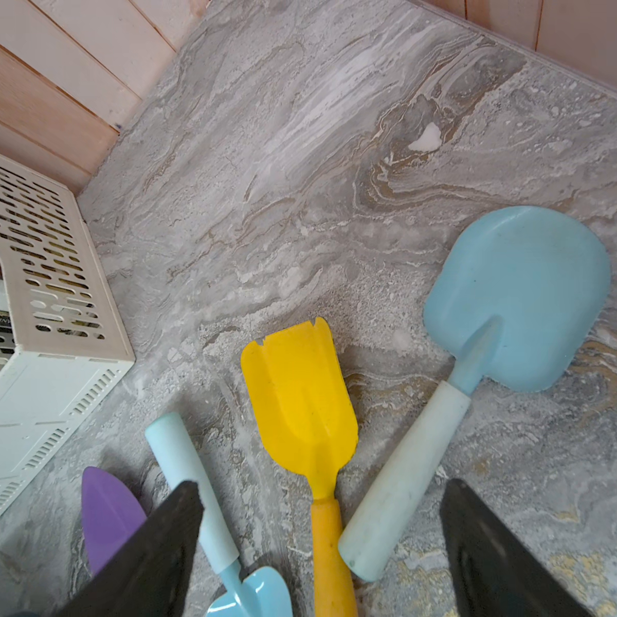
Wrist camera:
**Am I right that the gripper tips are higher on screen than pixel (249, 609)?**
Yes.

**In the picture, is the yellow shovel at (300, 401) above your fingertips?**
Yes.

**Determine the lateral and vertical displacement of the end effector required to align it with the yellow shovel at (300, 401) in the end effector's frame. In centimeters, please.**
Go 1.9 cm to the left and 7.0 cm down.

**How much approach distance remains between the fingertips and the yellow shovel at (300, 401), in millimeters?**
The yellow shovel at (300, 401) is 118 mm ahead.

